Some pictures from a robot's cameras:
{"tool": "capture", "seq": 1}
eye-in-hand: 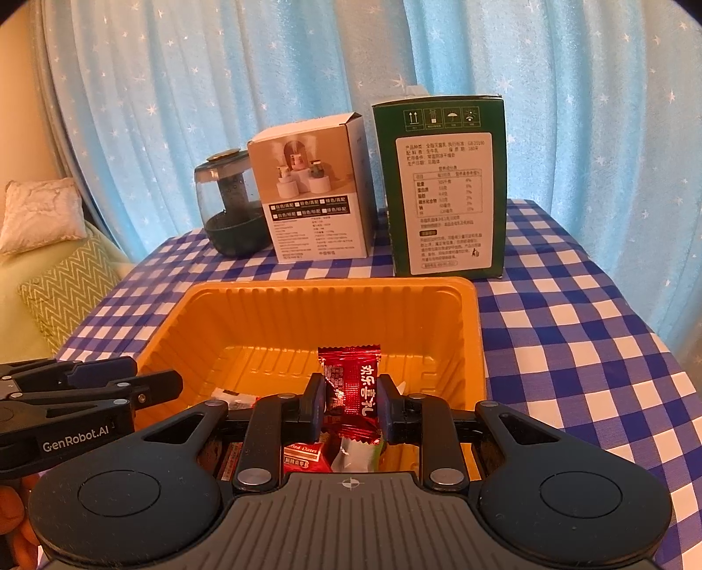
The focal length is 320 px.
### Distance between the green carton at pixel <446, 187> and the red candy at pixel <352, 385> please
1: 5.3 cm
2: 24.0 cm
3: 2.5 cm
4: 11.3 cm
2

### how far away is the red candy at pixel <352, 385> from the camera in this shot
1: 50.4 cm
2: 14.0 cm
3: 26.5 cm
2

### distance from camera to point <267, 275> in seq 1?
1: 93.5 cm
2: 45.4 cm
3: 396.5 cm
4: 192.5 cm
2

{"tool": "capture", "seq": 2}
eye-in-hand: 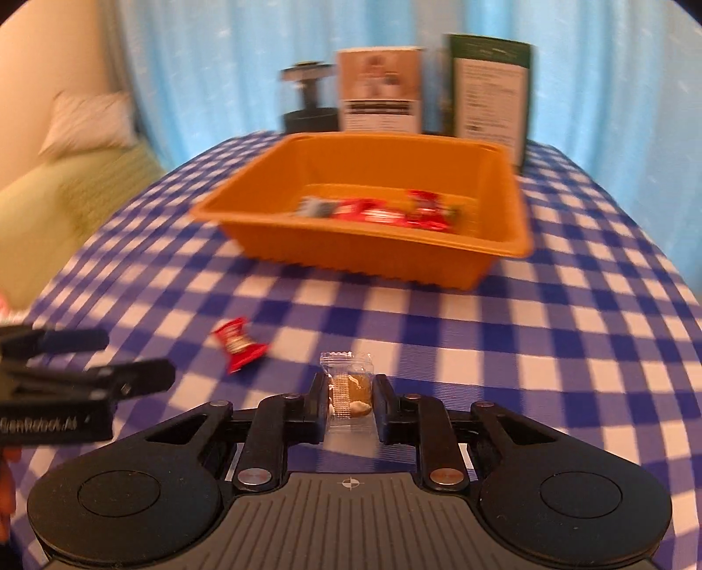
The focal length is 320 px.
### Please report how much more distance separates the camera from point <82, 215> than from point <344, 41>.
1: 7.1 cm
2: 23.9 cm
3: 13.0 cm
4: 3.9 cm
2

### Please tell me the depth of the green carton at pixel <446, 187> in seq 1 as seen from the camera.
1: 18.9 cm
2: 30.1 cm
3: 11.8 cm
2

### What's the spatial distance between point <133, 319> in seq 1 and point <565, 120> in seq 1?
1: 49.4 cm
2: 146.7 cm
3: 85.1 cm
3

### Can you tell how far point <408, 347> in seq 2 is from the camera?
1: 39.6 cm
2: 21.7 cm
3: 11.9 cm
2

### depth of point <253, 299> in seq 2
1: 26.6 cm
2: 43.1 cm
1

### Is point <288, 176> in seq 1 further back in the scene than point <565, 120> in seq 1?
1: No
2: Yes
1

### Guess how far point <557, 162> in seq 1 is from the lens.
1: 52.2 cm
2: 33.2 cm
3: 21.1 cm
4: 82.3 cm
1

